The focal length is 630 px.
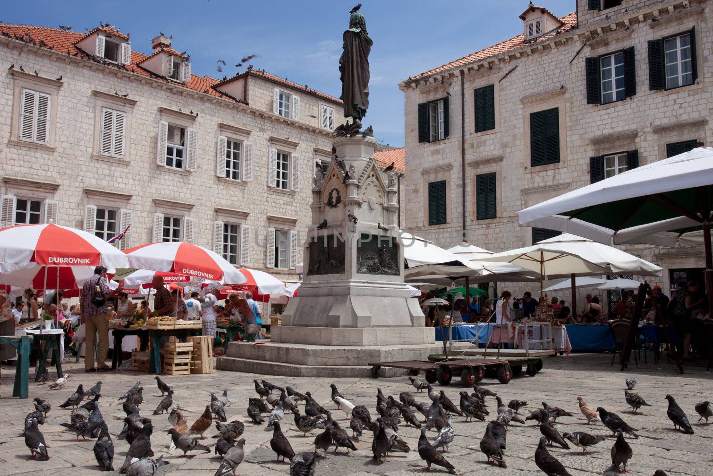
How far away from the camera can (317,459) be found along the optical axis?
4573mm

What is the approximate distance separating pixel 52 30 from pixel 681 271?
85.5 feet

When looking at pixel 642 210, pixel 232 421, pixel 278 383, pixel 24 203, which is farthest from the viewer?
pixel 24 203

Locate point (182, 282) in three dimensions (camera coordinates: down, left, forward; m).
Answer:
(1.23, 4.78, 17.39)

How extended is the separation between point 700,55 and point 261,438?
67.8 ft

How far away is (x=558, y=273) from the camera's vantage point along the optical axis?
51.4ft

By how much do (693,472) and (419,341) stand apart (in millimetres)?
6994

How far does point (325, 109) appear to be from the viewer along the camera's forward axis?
32874mm

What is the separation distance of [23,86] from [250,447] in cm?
2115

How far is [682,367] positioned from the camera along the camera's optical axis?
1004 centimetres

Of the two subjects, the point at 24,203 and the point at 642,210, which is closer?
the point at 642,210

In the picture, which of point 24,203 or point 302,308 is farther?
point 24,203

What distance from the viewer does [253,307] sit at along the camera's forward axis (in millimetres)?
18468

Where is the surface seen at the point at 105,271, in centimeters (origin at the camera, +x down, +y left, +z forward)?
(59, 439, 1112)

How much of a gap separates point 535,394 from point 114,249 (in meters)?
6.95

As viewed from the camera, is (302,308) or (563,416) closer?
(563,416)

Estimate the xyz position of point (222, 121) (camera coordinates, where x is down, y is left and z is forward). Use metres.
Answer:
(-5.18, 5.97, 28.18)

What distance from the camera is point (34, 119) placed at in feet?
72.7

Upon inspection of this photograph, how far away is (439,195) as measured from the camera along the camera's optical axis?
27.0m

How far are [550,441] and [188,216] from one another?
23.4m

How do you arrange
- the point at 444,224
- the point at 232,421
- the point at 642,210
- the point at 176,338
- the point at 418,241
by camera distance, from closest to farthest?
1. the point at 232,421
2. the point at 176,338
3. the point at 642,210
4. the point at 418,241
5. the point at 444,224

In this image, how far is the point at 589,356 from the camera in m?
14.3

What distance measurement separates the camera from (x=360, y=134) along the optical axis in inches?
467
